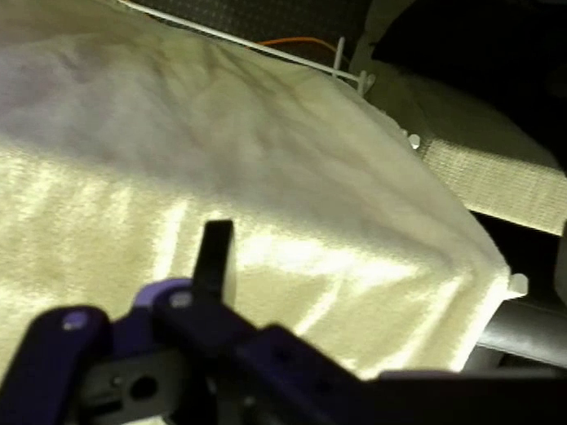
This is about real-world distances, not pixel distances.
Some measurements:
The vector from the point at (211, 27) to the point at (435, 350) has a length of 104.7cm.
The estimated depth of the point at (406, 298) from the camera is 51.6cm.
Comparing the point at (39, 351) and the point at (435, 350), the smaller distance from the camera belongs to the point at (39, 351).
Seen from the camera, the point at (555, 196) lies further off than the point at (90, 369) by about 78.6cm.
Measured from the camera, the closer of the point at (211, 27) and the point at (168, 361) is the point at (168, 361).
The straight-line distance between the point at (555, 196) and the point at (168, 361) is 88.6cm.
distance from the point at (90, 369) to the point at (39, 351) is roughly 0.9cm
